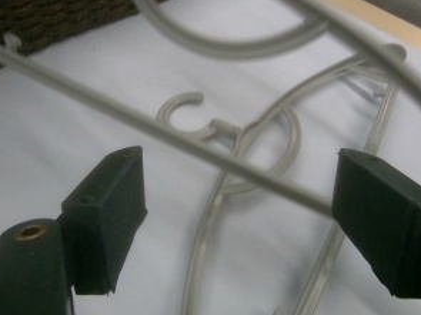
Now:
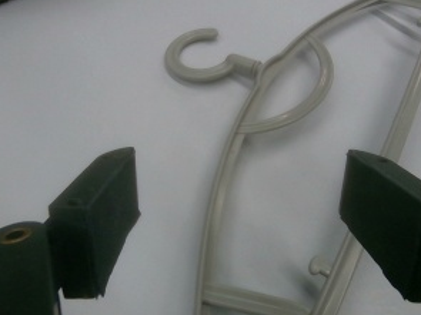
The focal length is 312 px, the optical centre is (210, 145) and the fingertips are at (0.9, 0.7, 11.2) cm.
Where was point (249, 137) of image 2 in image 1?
[227, 198]
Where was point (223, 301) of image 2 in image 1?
out of view
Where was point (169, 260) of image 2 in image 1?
[155, 307]
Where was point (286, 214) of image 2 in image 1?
[257, 267]
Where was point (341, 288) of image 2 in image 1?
out of view
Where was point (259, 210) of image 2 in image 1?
[234, 263]
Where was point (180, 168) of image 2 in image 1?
[167, 224]
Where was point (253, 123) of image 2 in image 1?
[231, 184]
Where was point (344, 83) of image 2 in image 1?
[312, 146]
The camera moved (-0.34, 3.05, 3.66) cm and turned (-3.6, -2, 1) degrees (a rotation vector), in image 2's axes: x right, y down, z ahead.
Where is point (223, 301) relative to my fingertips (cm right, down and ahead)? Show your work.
Match in image 1: out of view, so can't triangulate
Depth: about 15.4 cm
Right of the camera = (x - centre x) * depth / focal length = (223 - 210) * 15.4 / 312 = 0.6 cm
Down from the camera = (y - centre y) * depth / focal length = (301 - 145) * 15.4 / 312 = 7.7 cm
From the fingertips = (right, down, depth) - fingertips = (0.6, 7.7, 15.4) - (0.9, 0.7, 11.2) = (-0.3, 7.0, 4.2) cm
Between the fingers? no
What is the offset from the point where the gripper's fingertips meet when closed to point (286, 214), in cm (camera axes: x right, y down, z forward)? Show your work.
Match in image 1: (257, 267)
Lens distortion: small
Corrected for the turn = (257, 267) rotated by (3.6, 2, -1) degrees = (269, 245)
Disparity in y = 245 - 214 = 31 px
Pixels from centre = 245 - 145 = 100 px
Depth = (focal length * move down - pixels from centre * move ahead) / disparity = (312 * 3.05 - 100 * 3.66) / 31 = (951.6 - 366) / 31 = 585.6 / 31 = 18.9 cm
Right of the camera = (x - centre x) * depth / focal length = (286 - 210) * 18.9 / 312 = 4.6 cm
Down from the camera = (y - centre y) * depth / focal length = (214 - 145) * 18.9 / 312 = 4.2 cm
From the fingertips = (right, down, depth) - fingertips = (4.6, 4.2, 18.9) - (0.9, 0.7, 11.2) = (3.7, 3.5, 7.7) cm
Between the fingers? no
